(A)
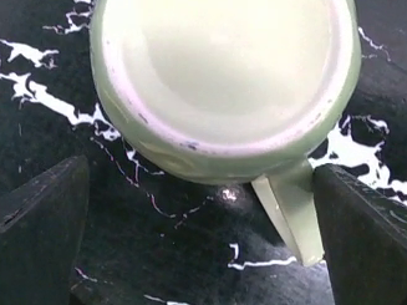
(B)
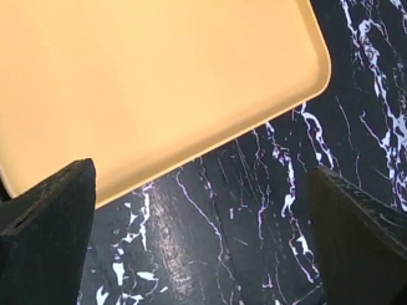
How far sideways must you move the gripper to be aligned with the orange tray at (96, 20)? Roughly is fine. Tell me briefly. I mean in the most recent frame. Looks like 8 cm left.
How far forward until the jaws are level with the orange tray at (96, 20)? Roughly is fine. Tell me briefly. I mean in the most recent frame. 17 cm.
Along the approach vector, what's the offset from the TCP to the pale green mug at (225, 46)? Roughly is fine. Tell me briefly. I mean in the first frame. The pale green mug at (225, 46): 2 cm.
